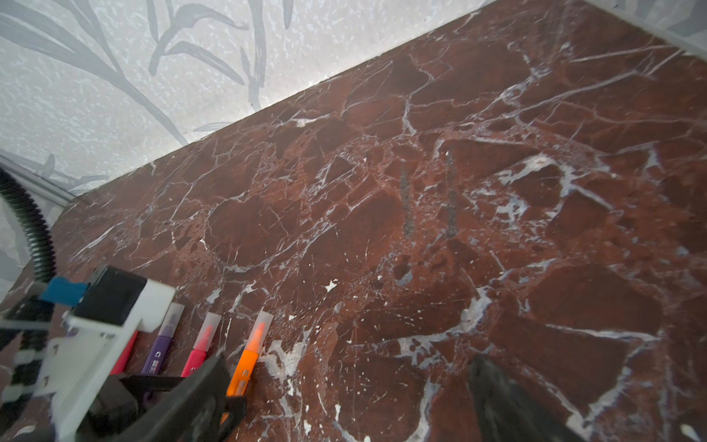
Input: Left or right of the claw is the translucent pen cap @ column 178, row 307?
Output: left
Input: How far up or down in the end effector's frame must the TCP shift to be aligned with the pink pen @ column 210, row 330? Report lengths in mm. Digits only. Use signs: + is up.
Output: -133
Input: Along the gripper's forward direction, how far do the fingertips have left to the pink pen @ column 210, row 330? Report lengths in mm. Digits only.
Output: 131
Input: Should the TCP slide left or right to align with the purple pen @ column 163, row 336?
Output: left
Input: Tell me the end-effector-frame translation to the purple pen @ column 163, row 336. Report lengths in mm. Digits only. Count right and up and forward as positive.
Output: [-214, -152, 139]
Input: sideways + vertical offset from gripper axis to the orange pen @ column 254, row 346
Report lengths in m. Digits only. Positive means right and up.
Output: [-0.092, -0.123]
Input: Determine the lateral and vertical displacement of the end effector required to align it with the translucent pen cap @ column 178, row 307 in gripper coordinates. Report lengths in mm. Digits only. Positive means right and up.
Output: [-209, -137]
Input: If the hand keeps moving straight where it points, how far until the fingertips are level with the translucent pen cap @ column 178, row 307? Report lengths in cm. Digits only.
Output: 16.7
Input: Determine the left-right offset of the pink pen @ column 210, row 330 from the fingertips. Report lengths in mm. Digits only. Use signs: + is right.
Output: -150
